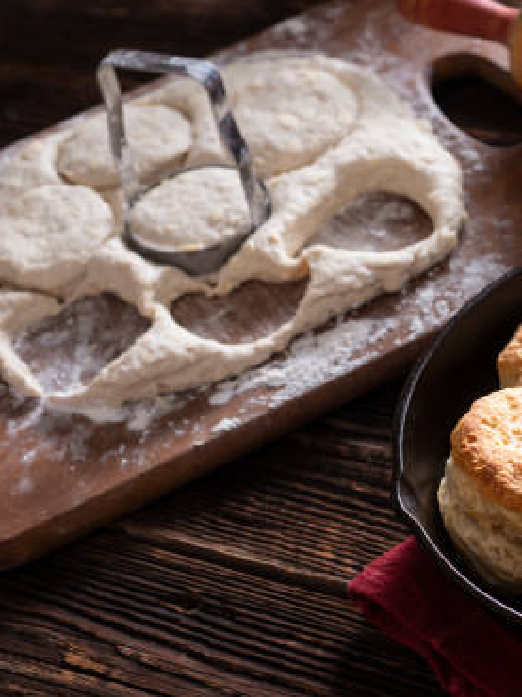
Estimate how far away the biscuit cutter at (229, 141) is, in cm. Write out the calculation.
Edge pixels: (167, 54), (204, 276)
Physical span parallel to the image plane ≈ 10.2 cm
Apparent span = sqrt((204 - 167)^2 + (276 - 54)^2) = 225 px
Focal length ≈ 2570 px
Distance = focal length * physical span / apparent span = 2570 * 10.2 / 225 = 116.5 cm
